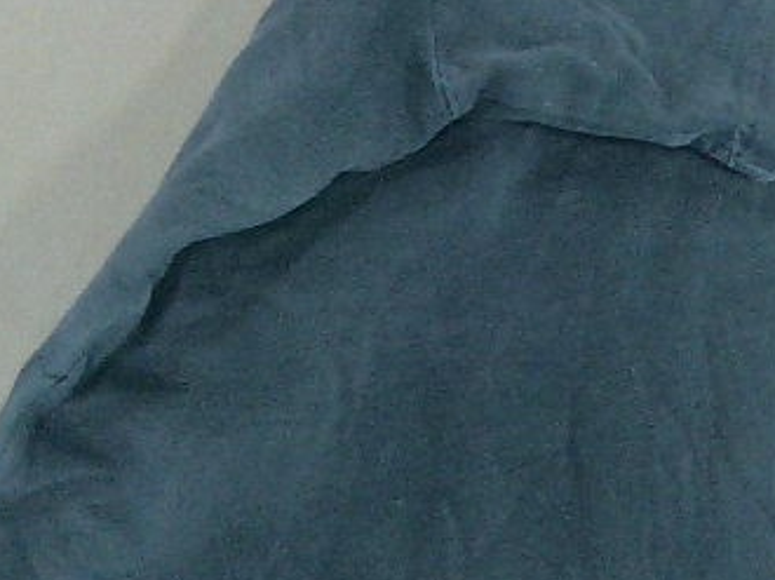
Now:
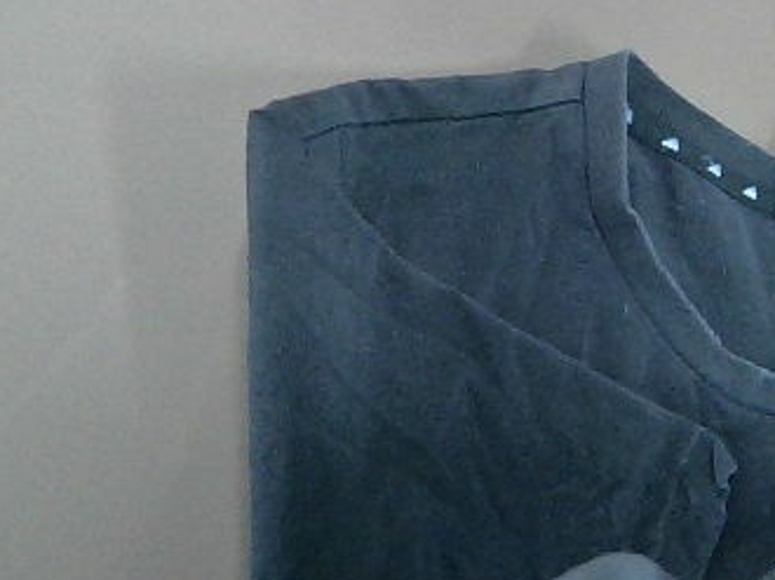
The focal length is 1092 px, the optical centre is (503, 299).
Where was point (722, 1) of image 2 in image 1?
out of view
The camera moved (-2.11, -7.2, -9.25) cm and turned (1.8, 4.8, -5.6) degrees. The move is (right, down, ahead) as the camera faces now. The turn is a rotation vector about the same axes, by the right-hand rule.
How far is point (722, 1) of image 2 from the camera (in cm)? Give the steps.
Match in image 1: out of view, so can't triangulate
Depth by eye ≈ 44.4 cm
